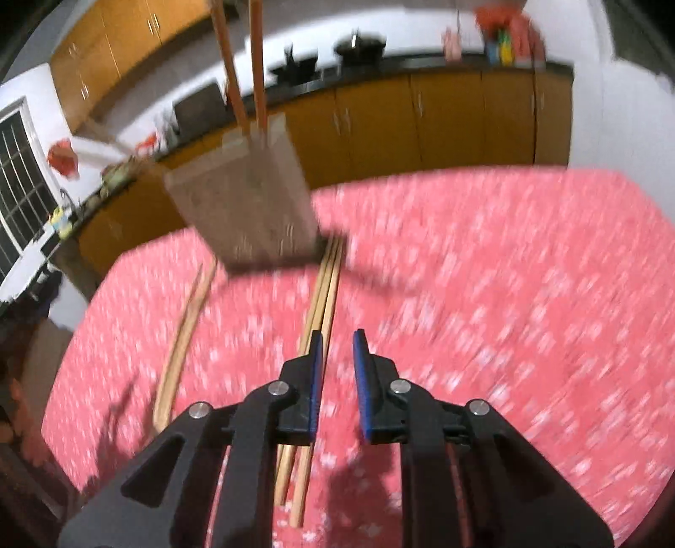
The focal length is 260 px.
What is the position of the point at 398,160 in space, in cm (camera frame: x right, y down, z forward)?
(33.9, -62.0, 128.5)

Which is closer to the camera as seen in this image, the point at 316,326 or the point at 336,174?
the point at 316,326

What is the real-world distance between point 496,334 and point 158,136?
238.2cm

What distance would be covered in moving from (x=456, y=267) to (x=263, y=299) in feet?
0.629

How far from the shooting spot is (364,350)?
0.101m

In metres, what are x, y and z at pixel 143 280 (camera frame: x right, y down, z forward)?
(-0.345, 0.009, 0.371)

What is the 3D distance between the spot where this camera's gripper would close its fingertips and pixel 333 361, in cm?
6.7

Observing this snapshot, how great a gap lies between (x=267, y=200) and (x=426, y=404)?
0.203 metres

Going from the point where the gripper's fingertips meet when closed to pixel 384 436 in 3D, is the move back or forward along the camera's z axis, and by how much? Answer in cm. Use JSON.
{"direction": "back", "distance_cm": 6.4}

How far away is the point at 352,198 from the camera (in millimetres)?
349

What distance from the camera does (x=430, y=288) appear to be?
0.212 metres

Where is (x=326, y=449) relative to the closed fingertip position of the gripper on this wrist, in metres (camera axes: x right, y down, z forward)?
(-0.008, 0.079, 0.013)

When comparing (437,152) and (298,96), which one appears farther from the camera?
(437,152)

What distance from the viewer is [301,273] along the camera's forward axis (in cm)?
27.0

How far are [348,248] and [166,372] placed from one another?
24.0 cm

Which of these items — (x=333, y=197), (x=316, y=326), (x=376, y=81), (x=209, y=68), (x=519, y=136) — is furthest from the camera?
(x=209, y=68)

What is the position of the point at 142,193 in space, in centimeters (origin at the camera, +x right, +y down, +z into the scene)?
(-132.1, -55.6, 133.4)

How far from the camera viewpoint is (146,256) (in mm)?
433

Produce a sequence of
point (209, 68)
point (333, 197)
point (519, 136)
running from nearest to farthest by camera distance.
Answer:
point (333, 197), point (519, 136), point (209, 68)

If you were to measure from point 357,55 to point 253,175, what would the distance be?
55.70 inches

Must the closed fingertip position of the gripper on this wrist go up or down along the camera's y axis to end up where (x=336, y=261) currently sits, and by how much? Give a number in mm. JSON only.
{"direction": "up", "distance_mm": 50}

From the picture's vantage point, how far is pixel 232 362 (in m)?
0.211

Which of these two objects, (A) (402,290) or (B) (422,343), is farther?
(A) (402,290)

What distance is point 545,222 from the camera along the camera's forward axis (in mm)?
227

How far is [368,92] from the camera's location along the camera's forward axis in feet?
3.359

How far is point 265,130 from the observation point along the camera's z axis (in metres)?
0.171

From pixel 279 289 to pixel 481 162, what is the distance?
1.505 metres
